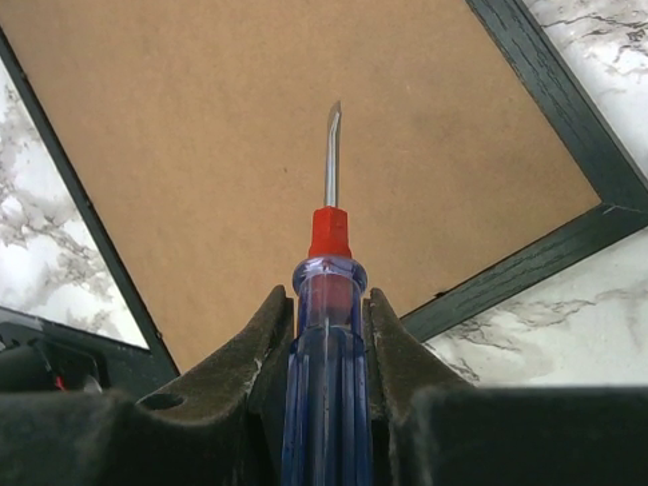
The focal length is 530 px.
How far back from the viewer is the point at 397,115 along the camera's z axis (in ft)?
0.78

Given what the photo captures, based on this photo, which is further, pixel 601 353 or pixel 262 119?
pixel 262 119

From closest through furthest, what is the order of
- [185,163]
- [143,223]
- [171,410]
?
[171,410]
[185,163]
[143,223]

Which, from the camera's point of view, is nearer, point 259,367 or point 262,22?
point 259,367

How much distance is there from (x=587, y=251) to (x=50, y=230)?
17.82 inches

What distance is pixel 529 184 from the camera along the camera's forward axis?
0.685 feet

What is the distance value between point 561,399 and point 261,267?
0.936ft

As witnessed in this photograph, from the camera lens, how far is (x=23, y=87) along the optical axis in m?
0.43

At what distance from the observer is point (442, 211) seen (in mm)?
235

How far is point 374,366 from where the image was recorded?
0.299ft

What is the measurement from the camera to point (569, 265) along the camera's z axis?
204mm

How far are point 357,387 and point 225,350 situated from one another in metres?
0.03

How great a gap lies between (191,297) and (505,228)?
22.3 cm

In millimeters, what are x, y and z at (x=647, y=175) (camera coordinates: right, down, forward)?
(123, -26, 190)

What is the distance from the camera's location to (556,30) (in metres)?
0.20

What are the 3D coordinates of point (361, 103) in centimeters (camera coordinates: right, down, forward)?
(1.8, -6.7, 24.8)

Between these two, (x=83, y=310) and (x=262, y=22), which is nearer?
(x=262, y=22)

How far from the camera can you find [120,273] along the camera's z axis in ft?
1.33

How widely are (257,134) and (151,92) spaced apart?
0.309 ft

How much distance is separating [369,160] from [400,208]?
2.8 cm

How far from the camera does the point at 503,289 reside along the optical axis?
22.3 centimetres

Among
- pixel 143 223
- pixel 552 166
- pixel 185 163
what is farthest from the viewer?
pixel 143 223

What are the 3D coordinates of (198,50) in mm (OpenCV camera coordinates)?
(-73, -112, 306)
